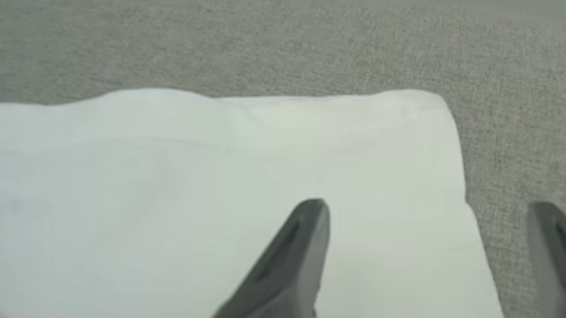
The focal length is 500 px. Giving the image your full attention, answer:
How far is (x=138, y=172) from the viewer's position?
16.9cm

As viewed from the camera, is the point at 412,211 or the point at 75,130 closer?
the point at 412,211

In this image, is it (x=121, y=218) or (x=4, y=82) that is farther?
(x=4, y=82)

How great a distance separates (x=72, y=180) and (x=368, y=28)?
128mm

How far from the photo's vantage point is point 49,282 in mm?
149

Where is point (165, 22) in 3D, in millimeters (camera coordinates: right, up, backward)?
(-48, 58, -233)

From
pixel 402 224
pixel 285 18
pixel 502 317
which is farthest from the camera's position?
pixel 285 18

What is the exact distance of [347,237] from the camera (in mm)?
140

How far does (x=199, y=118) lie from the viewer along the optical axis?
18.1 centimetres

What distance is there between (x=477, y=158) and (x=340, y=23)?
99 mm

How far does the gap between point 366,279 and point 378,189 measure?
31 mm

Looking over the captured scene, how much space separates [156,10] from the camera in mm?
241

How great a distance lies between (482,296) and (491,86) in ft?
0.308

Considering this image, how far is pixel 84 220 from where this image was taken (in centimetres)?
15.9

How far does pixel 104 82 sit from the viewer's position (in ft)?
0.669

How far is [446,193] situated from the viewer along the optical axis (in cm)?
14.5

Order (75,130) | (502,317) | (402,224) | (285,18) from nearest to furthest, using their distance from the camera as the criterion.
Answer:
(502,317), (402,224), (75,130), (285,18)

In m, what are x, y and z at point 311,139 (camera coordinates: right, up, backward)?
(0.010, 0.007, -0.169)

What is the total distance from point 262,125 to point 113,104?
0.170ft

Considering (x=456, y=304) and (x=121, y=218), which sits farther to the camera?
(x=121, y=218)

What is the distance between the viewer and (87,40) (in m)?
0.226

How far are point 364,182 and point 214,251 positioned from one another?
0.047m

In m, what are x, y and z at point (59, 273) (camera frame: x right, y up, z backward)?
(-0.058, -0.031, -0.150)
